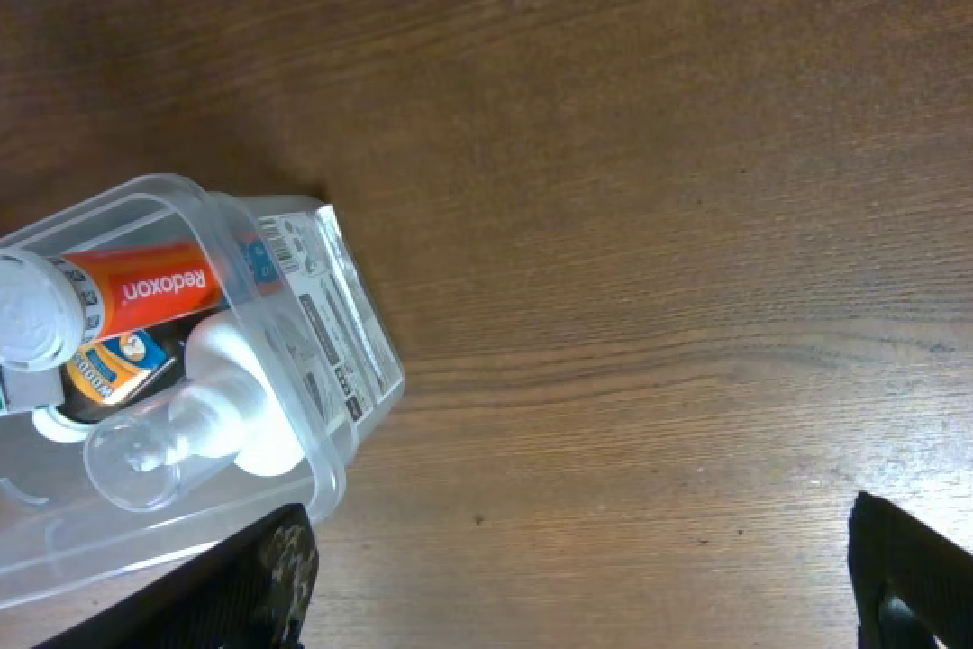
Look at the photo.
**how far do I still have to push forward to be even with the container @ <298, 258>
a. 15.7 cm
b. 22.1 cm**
a

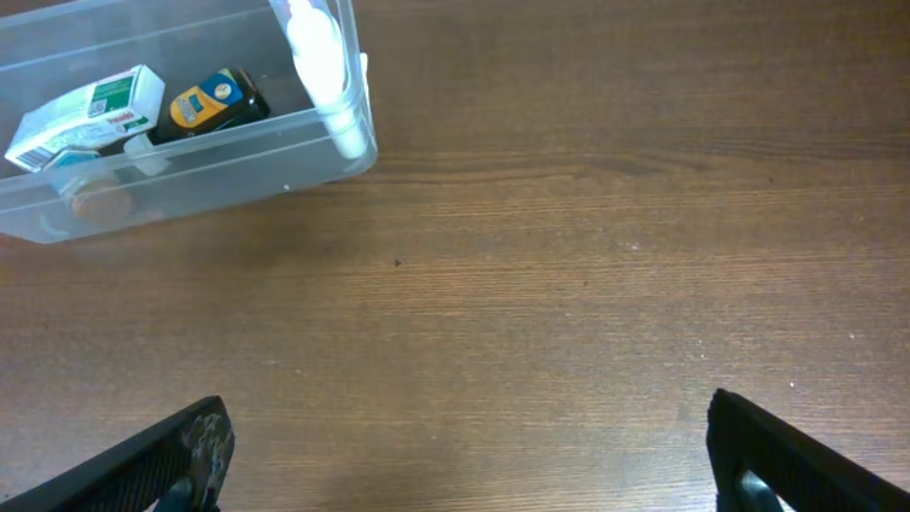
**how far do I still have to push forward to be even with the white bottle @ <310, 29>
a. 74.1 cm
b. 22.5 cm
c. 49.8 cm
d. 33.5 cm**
b

